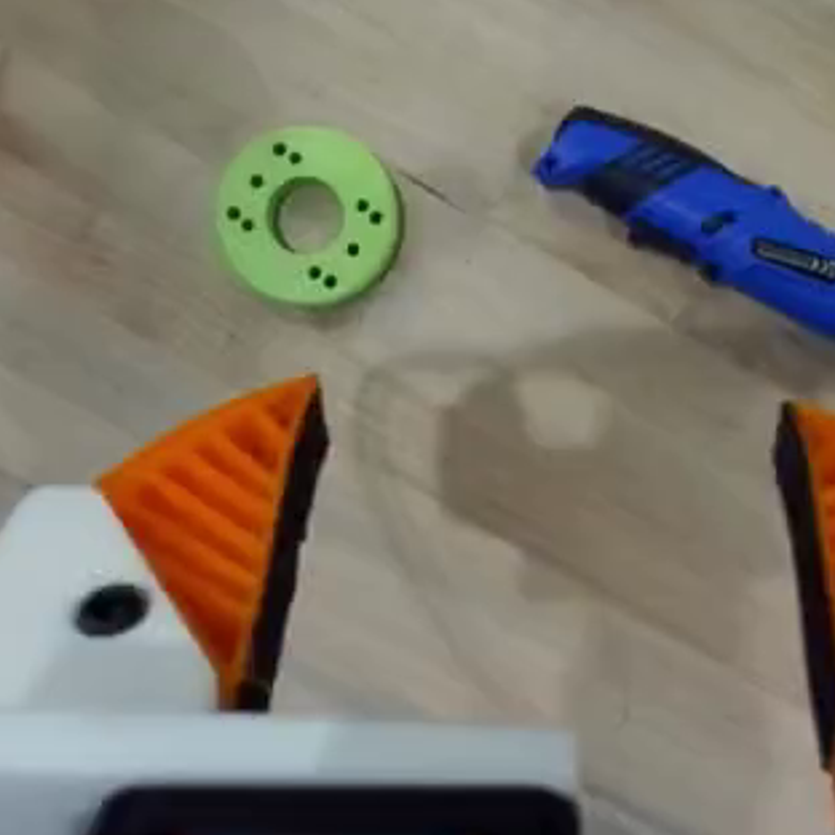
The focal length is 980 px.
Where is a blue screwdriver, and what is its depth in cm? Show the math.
Location: (707, 218)
Endpoints: (733, 287), (780, 194)
Span in pixels = sqrt((780 - 733)**2 + (287 - 194)**2) = 104 px
Physical span ~ 5.0 cm
Depth = focal length * physical span / span in pixels = 980 * 5.0 / 104 = 47.1 cm
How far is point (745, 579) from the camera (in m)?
0.50
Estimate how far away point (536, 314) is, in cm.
50.0
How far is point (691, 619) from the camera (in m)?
0.50
